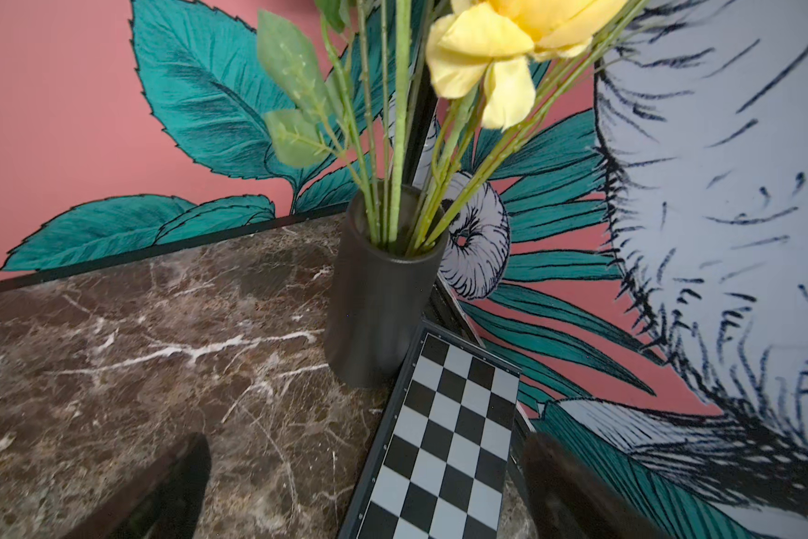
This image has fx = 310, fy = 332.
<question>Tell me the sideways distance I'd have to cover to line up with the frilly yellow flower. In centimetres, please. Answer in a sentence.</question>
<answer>Compared with the fingertips, the frilly yellow flower sits off to the side by 4.9 cm right.</answer>
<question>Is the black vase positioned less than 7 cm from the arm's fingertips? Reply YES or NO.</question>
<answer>NO.</answer>
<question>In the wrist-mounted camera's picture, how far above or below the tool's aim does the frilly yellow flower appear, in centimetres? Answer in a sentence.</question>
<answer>To line the gripper up with the frilly yellow flower in its own frame, it must move 11.1 cm up.</answer>
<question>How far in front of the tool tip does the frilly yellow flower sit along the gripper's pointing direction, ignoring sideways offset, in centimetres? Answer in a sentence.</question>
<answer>Counting only the direction the gripper points, the frilly yellow flower is ahead of the jaw tips by 7.1 cm.</answer>
